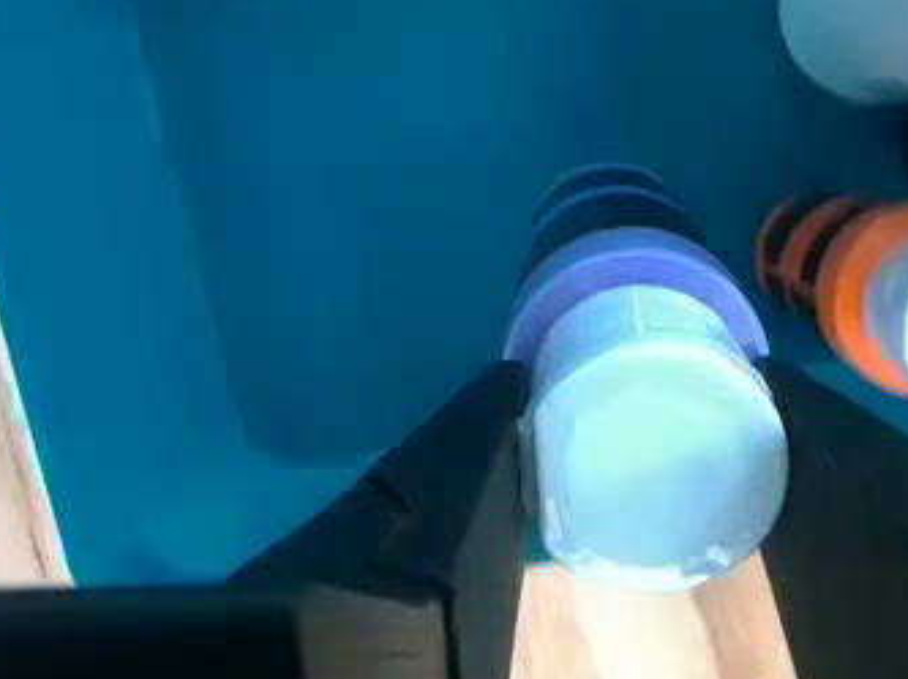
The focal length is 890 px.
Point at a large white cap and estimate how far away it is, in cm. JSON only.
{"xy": [658, 440], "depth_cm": 8.8}
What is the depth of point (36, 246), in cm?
17.8
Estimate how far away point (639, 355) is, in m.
0.087
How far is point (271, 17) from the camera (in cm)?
22.7
